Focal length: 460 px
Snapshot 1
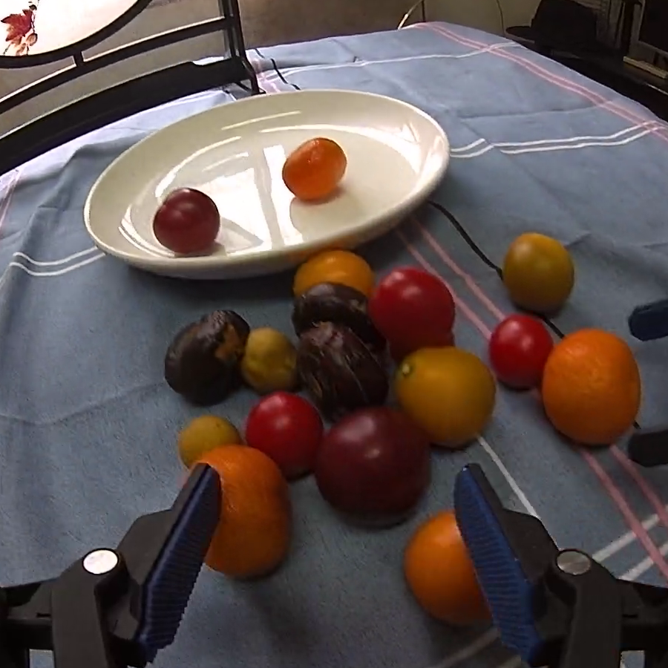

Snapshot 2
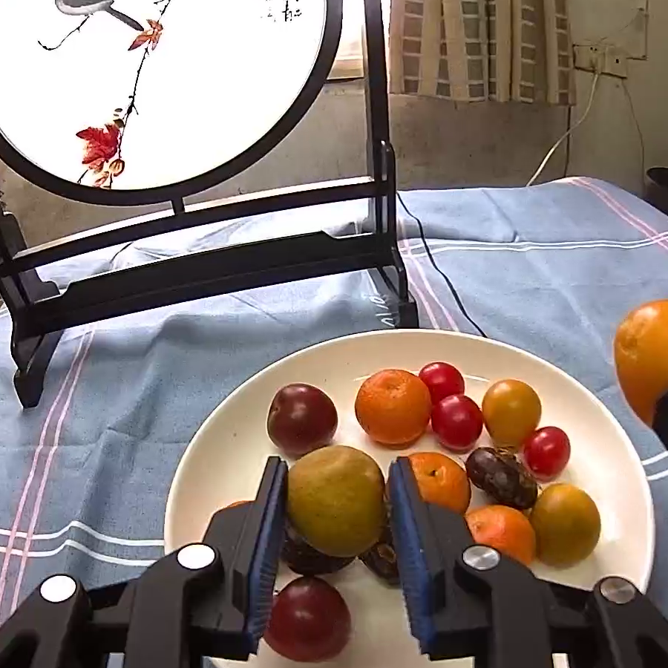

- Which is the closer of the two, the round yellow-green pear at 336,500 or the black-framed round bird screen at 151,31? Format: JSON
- {"estimate": "round yellow-green pear"}
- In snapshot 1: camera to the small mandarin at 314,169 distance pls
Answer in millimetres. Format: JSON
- {"estimate_mm": 264}
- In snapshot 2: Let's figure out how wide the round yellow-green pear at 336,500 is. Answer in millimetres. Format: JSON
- {"estimate_mm": 24}
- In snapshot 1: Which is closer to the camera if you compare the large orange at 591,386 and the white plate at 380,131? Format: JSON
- {"estimate": "large orange"}
